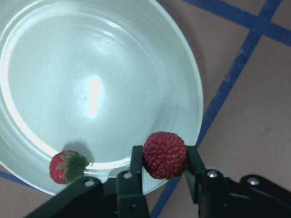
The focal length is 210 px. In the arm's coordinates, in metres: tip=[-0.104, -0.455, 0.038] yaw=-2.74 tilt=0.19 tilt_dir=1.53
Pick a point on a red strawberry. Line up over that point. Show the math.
Red strawberry: at (165, 154)
Where the gripper would land: (166, 135)
Error right in the picture ≈ 0.002 m
Error up in the picture ≈ 0.022 m (measured in the arm's xy plane; from this camera angle, the point appears below the landing spot)
Picture right, in the arm's axes = (cos(yaw), sin(yaw)) = (cos(-2.74), sin(-2.74)) = (-0.920, -0.391)
Picture up, in the arm's axes = (-sin(yaw), cos(yaw)) = (0.391, -0.920)
Move = error right × picture right + error up × picture up = 0.002 × (-0.920, -0.391) + 0.022 × (0.391, -0.920) = (0.007, -0.021) m
Target = tip + move = (-0.104, -0.455) + (0.007, -0.021) = (-0.097, -0.476) m
Distance to move = √(0.007² + (-0.021)²) = 0.022 m
Lined up before the move (within 0.02 m)? 0.022 ≥ 0.02, so no
